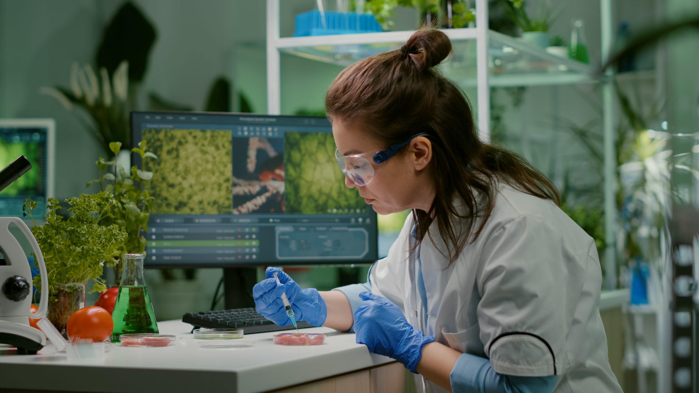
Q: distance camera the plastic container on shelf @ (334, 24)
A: 2444 mm
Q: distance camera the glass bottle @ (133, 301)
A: 1732 mm
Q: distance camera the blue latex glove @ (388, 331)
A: 1676 mm
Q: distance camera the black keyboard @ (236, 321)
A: 1807 mm
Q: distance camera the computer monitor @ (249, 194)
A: 2130 mm
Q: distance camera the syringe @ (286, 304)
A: 1765 mm
